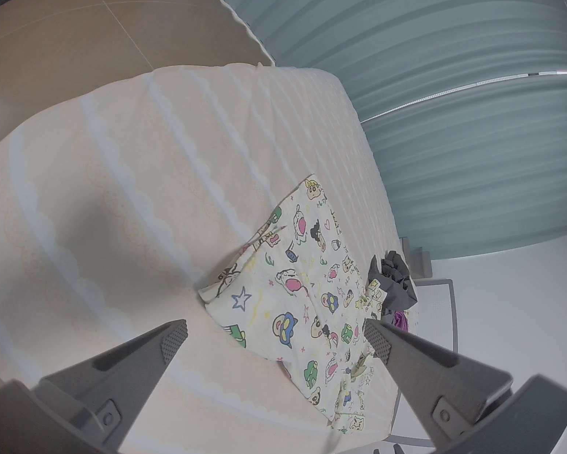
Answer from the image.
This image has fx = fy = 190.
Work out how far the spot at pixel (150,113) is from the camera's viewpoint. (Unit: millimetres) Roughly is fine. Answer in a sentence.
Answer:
Relative to the camera, the spot at pixel (150,113) sits at a depth of 150 millimetres.
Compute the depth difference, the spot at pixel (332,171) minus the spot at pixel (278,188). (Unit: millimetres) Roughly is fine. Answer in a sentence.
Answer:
The depth of the spot at pixel (332,171) exceeds that of the spot at pixel (278,188) by 192 millimetres.
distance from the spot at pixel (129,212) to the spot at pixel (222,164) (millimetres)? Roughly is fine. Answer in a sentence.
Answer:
The distance from the spot at pixel (129,212) to the spot at pixel (222,164) is 122 millimetres.
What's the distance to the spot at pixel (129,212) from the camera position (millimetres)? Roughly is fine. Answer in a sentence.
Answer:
The spot at pixel (129,212) lies at roughly 127 millimetres from the camera.
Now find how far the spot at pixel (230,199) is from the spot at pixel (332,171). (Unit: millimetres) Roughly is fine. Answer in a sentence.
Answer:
The spot at pixel (332,171) and the spot at pixel (230,199) sit about 348 millimetres from each other.
